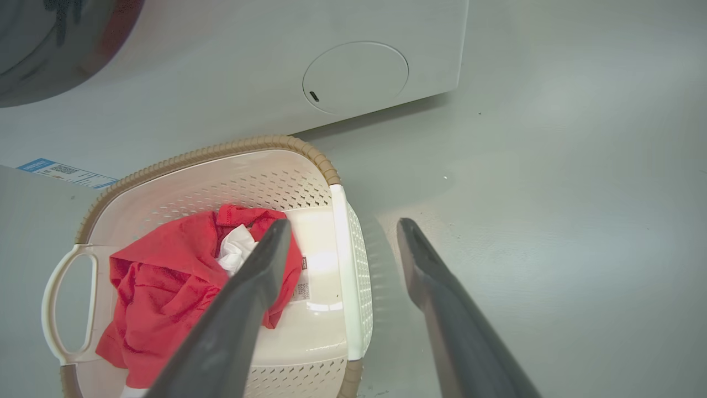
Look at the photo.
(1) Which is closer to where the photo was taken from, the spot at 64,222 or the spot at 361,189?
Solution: the spot at 361,189
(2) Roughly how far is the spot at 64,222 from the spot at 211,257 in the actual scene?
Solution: 39.4 cm
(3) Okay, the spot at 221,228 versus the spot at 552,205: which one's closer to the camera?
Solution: the spot at 552,205
